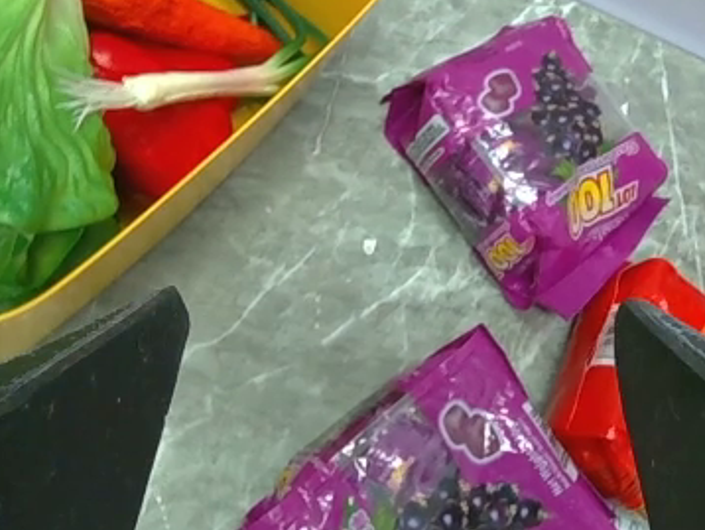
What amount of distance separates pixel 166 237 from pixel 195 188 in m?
0.081

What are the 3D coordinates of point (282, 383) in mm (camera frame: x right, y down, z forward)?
(-37, 63, 426)

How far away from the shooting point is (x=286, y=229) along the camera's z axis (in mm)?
457

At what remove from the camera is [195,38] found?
42.6 centimetres

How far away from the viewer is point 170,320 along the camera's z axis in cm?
14.9

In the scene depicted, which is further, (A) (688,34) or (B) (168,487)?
(A) (688,34)

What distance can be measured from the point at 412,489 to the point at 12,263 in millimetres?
203

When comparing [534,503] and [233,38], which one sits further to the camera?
[233,38]

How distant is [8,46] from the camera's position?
281mm

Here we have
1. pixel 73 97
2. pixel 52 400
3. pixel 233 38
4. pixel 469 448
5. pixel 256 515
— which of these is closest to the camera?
pixel 52 400

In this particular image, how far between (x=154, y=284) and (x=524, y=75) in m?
0.249

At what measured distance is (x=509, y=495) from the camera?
1.265 feet

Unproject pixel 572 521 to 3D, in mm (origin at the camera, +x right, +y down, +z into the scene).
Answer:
(111, 128, 385)

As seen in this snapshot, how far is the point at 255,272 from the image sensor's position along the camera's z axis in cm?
44.2

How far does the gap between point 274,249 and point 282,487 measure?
140 mm

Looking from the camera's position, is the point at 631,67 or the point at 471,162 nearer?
the point at 471,162

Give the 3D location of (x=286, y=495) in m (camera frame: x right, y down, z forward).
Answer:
(-0.028, 0.102, 0.353)

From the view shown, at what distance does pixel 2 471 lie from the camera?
94 millimetres

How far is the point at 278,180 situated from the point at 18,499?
0.377 meters

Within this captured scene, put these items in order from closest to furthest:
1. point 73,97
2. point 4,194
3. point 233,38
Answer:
1. point 4,194
2. point 73,97
3. point 233,38

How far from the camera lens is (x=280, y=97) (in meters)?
0.353

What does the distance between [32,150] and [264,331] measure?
0.594ft

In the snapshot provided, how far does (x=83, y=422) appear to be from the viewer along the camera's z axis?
0.113 metres
